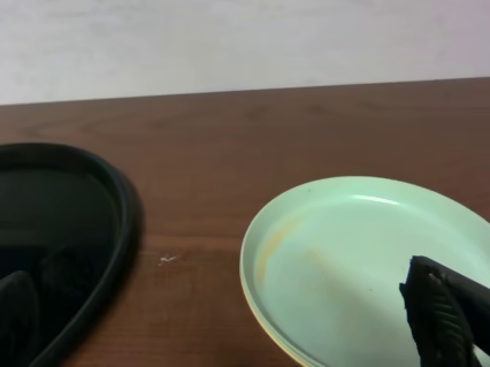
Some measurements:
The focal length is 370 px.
The plates at 339,264: left or right of the hand? Tell me briefly.

Hmm, right.

